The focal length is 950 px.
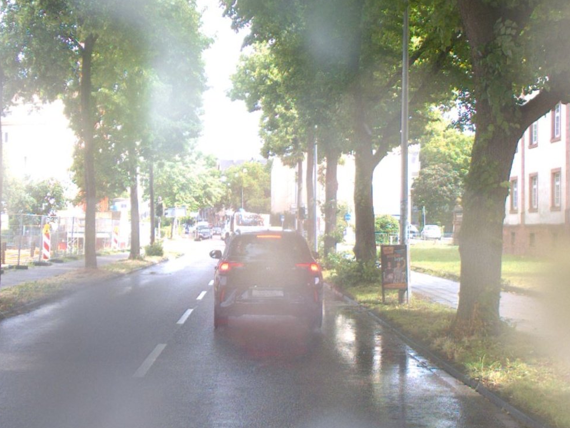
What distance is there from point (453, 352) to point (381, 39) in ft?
46.8

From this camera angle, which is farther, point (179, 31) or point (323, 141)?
point (323, 141)

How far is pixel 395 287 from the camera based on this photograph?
19.9m

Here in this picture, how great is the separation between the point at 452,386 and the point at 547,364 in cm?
146

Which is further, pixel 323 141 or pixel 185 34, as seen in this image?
pixel 323 141

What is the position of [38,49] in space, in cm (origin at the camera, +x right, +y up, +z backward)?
(-791, 504, -3039)

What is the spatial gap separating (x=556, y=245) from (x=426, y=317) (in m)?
32.7

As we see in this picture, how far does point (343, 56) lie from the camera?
2526 centimetres

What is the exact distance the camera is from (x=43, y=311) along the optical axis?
2022 centimetres

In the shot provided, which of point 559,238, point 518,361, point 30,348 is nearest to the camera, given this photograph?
point 518,361

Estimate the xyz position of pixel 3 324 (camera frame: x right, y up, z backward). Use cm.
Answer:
(-524, -194, -1751)

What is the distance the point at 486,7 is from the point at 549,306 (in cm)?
948

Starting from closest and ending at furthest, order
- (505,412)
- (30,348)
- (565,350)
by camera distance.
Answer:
(505,412)
(565,350)
(30,348)

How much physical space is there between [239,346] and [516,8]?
242 inches

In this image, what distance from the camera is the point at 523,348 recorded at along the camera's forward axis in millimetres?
11944

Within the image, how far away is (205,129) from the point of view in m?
44.9

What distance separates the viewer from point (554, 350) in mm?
11652

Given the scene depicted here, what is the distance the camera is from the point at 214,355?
12.3 m

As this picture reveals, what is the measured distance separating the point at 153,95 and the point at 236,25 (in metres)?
20.8

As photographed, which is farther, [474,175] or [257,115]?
[257,115]

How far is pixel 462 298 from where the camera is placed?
12401mm

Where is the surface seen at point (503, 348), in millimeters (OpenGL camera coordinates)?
(2727, -1599, -11912)

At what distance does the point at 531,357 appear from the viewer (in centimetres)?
1107
